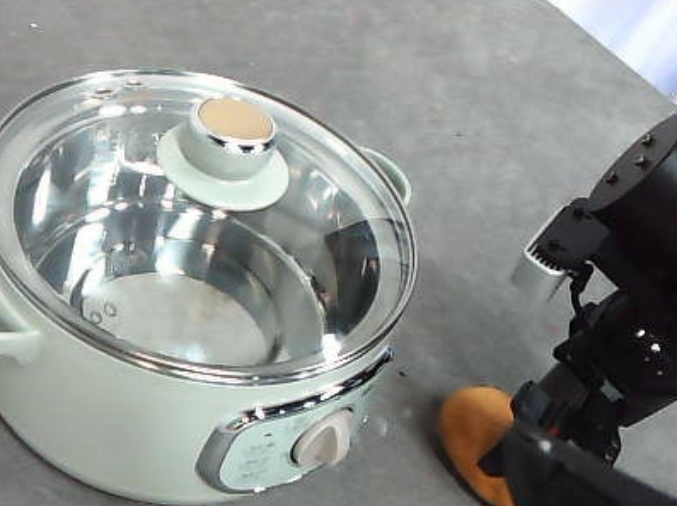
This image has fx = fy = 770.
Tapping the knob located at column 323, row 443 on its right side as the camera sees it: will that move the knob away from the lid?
no
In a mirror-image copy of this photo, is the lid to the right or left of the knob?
right
